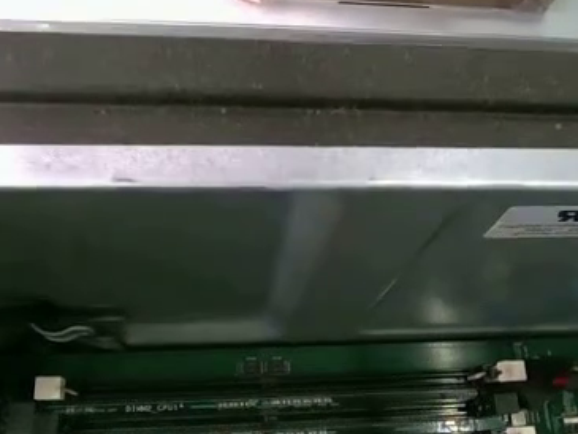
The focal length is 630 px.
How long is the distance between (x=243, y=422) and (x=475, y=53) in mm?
155

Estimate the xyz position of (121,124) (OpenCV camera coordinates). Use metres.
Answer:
(-0.018, -0.010, 0.069)

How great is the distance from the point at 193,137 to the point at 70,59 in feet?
0.05

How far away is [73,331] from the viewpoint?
0.609ft

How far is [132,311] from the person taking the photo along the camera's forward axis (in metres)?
0.18

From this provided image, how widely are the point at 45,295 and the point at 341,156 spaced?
0.376 ft

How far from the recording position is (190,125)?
0.230 ft

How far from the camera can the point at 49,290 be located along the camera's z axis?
0.16 m

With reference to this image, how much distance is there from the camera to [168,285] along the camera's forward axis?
156 mm

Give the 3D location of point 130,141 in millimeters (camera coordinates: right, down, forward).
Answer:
(-17, -8, 69)

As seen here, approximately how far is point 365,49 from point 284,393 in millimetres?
152

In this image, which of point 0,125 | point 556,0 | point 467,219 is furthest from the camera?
point 556,0

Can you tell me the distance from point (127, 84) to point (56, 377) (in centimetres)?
13.7

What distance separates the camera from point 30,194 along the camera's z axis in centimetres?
6.8

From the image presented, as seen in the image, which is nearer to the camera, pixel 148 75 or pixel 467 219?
pixel 148 75

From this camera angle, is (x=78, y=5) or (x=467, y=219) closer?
(x=467, y=219)

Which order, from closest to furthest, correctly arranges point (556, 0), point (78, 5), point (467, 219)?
point (467, 219) < point (78, 5) < point (556, 0)

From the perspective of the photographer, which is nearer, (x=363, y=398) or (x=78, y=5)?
(x=363, y=398)

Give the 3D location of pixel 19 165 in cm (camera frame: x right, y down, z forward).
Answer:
(-2.8, -0.5, 6.7)

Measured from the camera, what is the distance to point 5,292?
153 millimetres

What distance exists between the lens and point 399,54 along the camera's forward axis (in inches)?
2.91

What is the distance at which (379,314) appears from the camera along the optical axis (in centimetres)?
17.7

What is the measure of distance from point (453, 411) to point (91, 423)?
0.381ft
